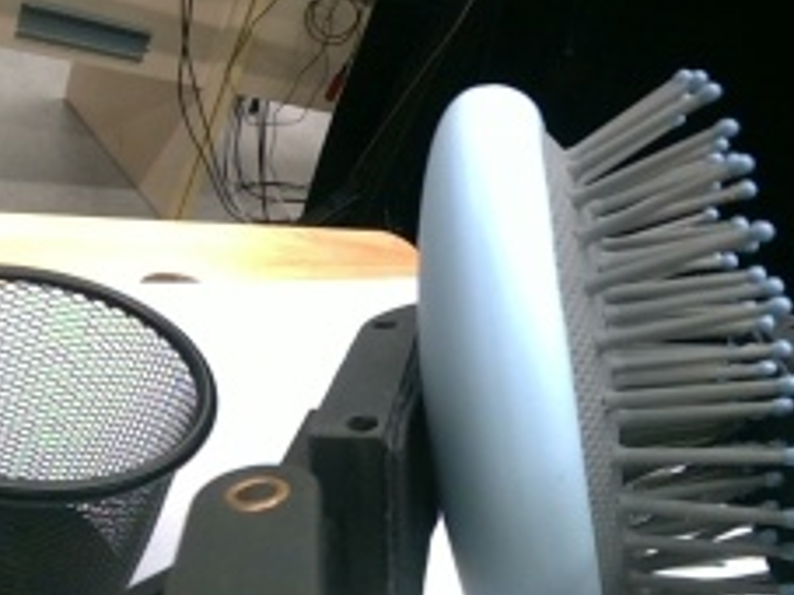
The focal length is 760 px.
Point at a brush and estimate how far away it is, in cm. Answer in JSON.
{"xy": [610, 383], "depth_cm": 8.6}
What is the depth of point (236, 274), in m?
0.488
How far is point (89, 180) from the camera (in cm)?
164.2
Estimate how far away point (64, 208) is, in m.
1.521
